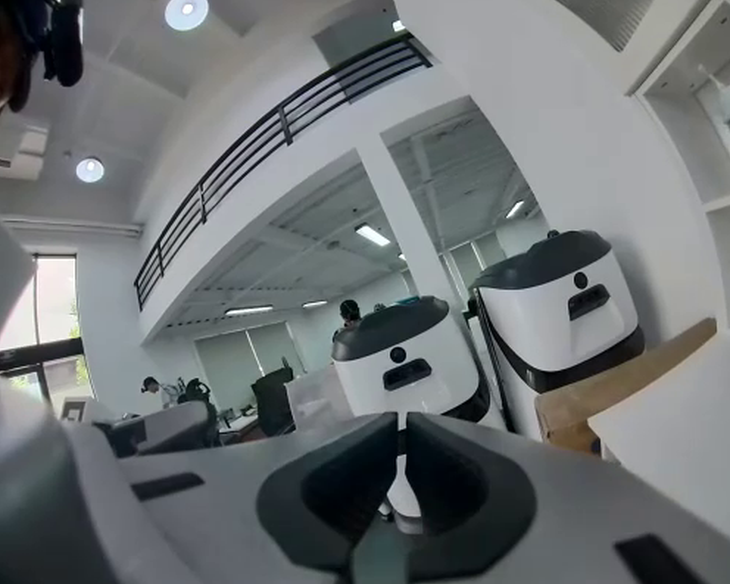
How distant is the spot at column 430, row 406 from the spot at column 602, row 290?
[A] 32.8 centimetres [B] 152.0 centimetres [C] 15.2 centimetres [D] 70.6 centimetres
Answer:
D
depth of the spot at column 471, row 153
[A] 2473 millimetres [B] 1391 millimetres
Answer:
A
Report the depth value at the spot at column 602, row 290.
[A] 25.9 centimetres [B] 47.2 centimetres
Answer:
B
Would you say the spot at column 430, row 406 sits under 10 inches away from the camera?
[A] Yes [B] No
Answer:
B
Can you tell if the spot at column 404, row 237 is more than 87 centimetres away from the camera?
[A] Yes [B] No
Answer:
A
